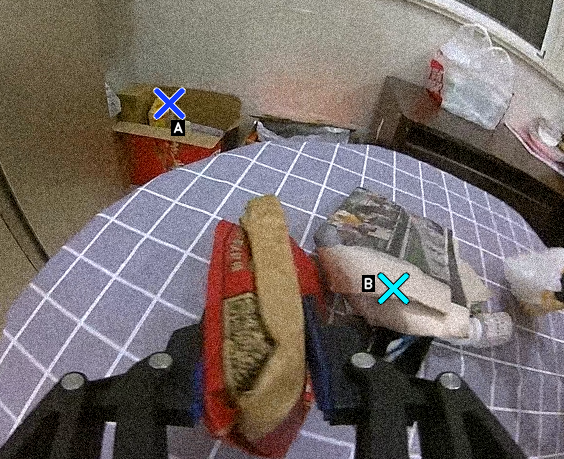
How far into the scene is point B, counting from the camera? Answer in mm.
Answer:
135 mm
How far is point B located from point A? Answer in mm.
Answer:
1132 mm
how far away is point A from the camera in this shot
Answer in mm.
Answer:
1018 mm
